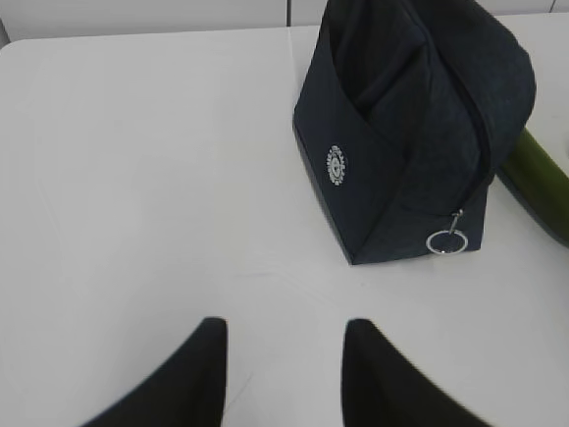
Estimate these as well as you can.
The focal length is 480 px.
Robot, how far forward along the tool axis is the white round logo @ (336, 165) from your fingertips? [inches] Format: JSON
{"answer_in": 10.6}
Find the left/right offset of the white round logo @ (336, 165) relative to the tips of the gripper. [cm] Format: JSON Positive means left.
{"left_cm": -4.3}
